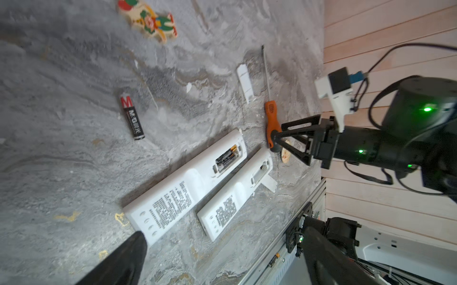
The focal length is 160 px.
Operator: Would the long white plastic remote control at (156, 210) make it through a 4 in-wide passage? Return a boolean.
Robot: True
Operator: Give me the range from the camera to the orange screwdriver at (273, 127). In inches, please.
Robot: 13.0 in
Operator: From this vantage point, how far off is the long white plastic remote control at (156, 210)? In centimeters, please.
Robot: 16.9 cm
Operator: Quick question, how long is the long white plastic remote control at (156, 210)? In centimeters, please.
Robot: 17.4 cm
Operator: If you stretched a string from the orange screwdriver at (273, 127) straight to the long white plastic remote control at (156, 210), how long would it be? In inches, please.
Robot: 10.1 in
